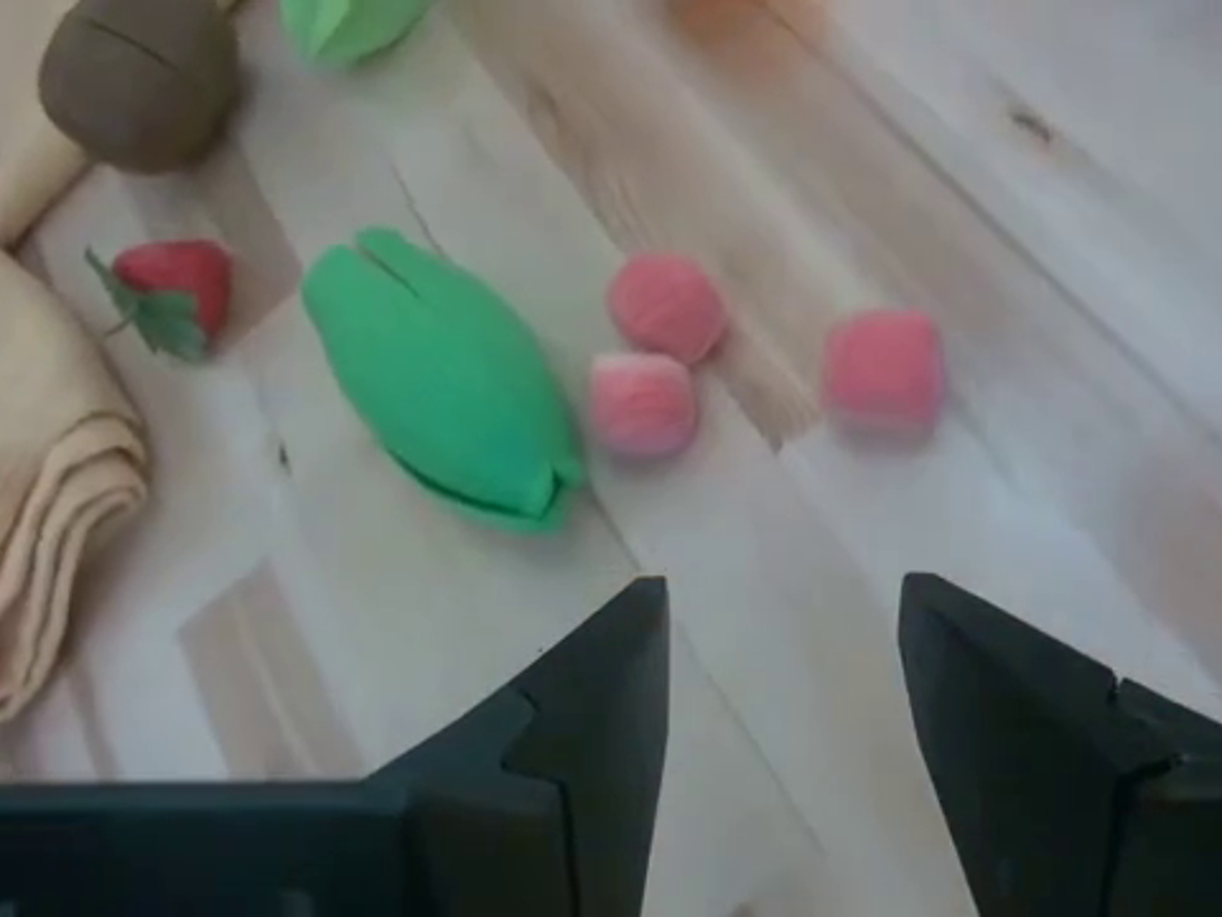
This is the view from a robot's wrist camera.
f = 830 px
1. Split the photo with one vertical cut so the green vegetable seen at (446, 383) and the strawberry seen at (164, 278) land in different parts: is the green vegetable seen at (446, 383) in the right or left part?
Right
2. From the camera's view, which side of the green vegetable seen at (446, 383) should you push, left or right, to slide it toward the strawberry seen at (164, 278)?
Right
